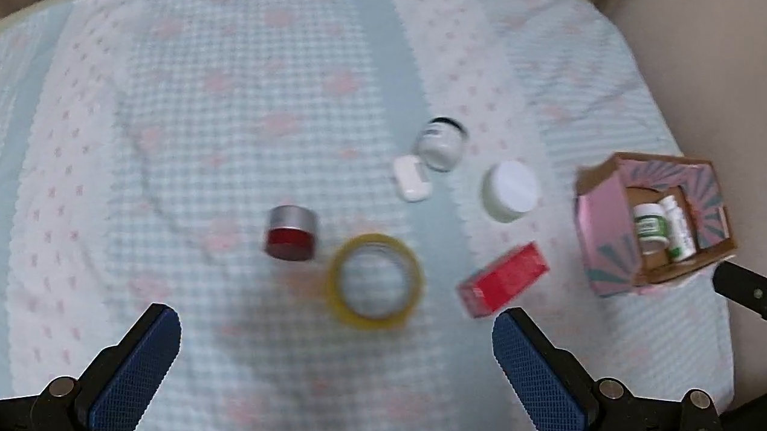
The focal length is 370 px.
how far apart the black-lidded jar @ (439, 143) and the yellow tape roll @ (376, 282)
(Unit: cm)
17.7cm
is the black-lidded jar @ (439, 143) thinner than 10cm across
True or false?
true
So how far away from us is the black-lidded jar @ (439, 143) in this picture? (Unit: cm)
42.4cm
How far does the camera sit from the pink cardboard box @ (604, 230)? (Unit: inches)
16.0in
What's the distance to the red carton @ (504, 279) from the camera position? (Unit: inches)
14.8in
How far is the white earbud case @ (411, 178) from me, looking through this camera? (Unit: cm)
43.6cm
